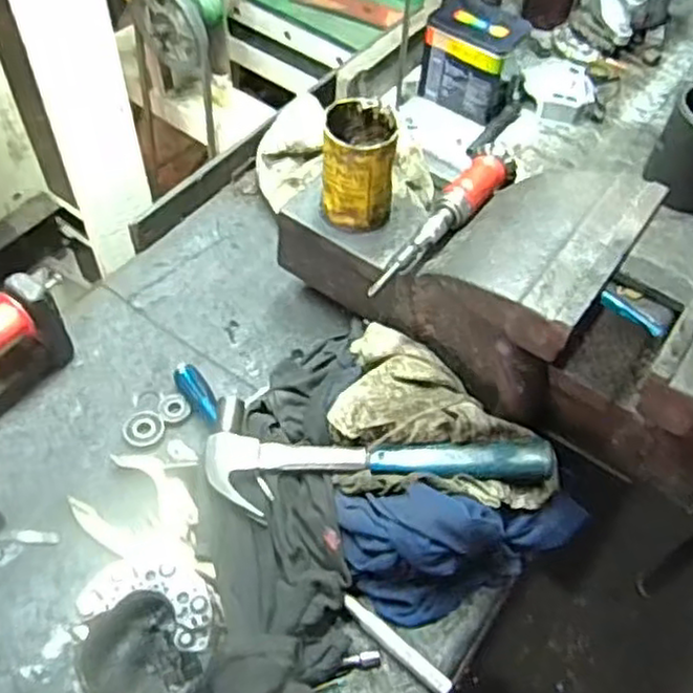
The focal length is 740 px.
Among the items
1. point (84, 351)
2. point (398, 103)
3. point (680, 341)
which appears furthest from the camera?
point (398, 103)

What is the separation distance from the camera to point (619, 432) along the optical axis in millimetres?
694

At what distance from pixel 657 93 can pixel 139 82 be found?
0.825 meters

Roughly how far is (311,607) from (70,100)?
657 mm

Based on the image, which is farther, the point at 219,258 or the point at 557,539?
the point at 219,258

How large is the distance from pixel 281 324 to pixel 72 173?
0.355m

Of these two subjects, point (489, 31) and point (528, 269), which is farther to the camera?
point (489, 31)

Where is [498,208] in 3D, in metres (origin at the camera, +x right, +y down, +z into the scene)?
(0.148, -0.135, 0.713)

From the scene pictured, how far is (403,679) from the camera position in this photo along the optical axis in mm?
675

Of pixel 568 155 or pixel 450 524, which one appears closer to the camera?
pixel 450 524

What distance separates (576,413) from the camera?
2.355 ft

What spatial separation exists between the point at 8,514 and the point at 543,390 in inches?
21.33

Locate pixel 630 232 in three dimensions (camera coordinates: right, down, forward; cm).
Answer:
(24.4, -9.8, 62.8)

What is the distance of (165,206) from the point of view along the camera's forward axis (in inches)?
36.97

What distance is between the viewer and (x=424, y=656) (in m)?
0.672

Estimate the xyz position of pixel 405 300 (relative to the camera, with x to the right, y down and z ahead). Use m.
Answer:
(0.058, -0.046, 0.727)

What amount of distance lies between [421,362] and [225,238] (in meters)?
0.378

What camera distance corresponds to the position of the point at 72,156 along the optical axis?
96.0 centimetres

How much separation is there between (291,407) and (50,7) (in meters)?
0.504

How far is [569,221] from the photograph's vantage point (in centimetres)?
64.0

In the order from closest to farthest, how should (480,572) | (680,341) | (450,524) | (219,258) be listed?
(680,341) < (450,524) < (480,572) < (219,258)

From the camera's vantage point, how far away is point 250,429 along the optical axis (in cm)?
75.0

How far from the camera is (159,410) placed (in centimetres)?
80.9
